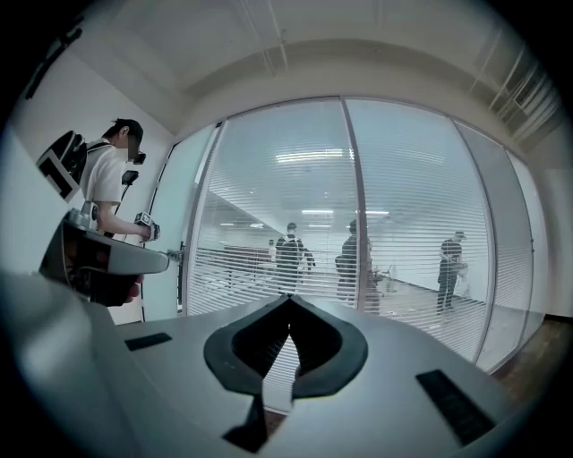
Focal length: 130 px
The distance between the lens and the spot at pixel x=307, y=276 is 60.4 centimeters.
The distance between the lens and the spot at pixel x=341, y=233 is 60.9 centimeters.
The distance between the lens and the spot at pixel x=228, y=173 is 86.3 centimeters.
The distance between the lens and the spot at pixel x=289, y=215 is 69.3 centimeters.
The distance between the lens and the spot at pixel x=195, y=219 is 82.9 centimeters.
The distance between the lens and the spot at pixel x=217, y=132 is 101.5 centimeters.
